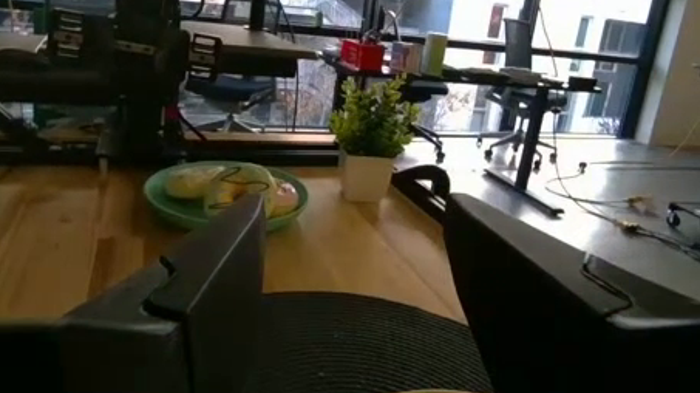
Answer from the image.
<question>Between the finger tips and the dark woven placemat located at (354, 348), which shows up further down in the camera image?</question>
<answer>The dark woven placemat located at (354, 348)</answer>
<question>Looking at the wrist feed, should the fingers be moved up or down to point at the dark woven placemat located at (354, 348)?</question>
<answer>Down</answer>
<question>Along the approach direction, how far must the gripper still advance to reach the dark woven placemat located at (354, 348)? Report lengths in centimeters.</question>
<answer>20.7 centimeters</answer>
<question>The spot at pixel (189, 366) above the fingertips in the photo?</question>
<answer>No</answer>
